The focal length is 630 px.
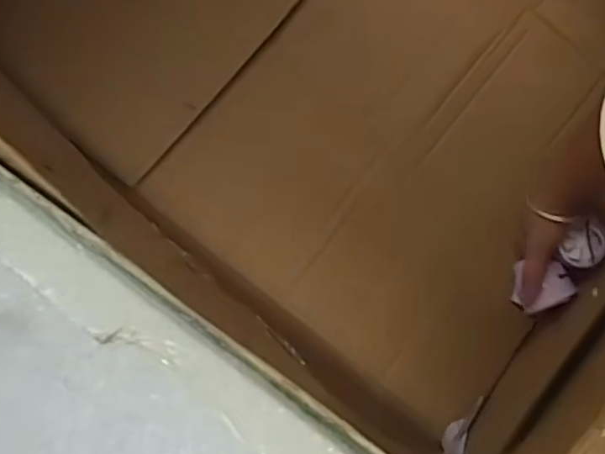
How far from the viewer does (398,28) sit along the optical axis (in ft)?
2.268

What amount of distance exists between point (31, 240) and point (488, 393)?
1.859 ft

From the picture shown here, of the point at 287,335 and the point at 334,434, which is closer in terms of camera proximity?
the point at 334,434

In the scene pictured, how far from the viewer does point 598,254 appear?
0.562 metres

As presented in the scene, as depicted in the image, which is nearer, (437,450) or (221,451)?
(221,451)

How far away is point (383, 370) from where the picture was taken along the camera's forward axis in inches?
25.83

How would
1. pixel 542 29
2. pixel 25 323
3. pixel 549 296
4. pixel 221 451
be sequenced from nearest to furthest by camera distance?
1. pixel 221 451
2. pixel 25 323
3. pixel 549 296
4. pixel 542 29

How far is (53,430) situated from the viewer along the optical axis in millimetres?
183

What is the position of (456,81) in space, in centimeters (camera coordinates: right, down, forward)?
(17.1, -16.2, 69.4)

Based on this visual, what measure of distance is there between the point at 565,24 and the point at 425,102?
178mm

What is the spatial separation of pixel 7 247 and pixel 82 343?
0.041 meters

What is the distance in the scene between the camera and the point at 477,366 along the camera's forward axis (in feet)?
2.190

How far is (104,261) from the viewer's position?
205 mm

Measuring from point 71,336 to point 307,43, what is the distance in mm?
546

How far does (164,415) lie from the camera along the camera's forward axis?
18.0 centimetres

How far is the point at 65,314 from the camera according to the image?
0.642 feet

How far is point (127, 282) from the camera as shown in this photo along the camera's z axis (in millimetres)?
201

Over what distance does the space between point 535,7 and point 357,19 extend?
0.198 metres

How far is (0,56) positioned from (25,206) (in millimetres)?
429

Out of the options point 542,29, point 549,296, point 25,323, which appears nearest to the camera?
point 25,323

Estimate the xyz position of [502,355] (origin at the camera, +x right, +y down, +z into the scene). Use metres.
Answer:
(0.218, 0.140, 0.672)

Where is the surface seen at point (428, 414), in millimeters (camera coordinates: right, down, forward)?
(132, 198, 654)
